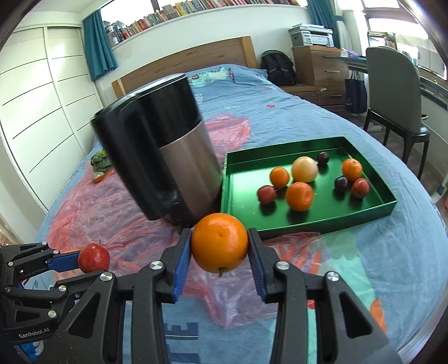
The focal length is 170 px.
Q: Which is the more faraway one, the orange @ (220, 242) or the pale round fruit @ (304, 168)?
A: the pale round fruit
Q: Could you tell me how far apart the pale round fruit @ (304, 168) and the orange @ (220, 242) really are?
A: about 0.241 m
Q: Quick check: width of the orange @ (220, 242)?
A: about 0.039 m
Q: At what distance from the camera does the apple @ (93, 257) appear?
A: about 0.109 m
